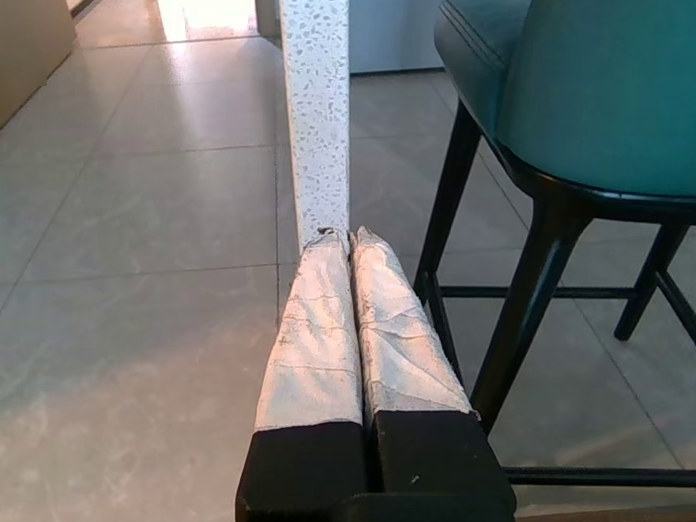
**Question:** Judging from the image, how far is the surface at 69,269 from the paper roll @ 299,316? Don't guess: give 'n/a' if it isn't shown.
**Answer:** n/a

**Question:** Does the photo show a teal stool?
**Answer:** Yes.

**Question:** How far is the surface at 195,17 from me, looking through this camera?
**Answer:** 275.8 cm.

